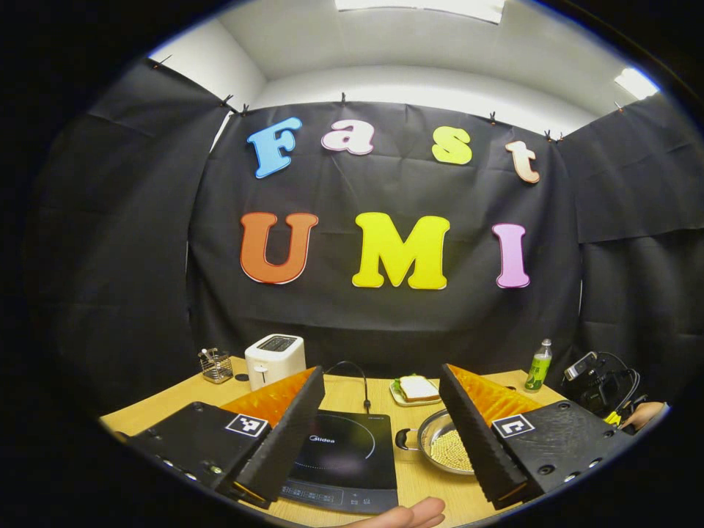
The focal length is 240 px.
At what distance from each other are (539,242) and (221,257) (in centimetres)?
131.3

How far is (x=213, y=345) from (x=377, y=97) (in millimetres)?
1507

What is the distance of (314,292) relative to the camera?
32.40 inches

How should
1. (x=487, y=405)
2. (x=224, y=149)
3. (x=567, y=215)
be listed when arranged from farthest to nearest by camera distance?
(x=224, y=149), (x=567, y=215), (x=487, y=405)

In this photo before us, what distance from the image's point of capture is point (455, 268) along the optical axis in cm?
79.4

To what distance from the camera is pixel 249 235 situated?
852 millimetres

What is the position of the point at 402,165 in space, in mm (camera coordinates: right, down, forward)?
(191, -451, 847)

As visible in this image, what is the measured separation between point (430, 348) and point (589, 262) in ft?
2.71

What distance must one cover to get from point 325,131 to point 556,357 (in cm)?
157.6

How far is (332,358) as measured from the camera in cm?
79.0

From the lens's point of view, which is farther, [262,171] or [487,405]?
[262,171]

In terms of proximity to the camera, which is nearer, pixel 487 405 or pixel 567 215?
pixel 487 405

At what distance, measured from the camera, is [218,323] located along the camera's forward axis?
817 millimetres

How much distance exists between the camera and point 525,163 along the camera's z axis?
2.569 feet

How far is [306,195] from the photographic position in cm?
86.8

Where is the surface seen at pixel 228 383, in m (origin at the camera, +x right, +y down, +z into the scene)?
(-0.390, 0.397, 0.545)

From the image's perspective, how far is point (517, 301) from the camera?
0.74 m
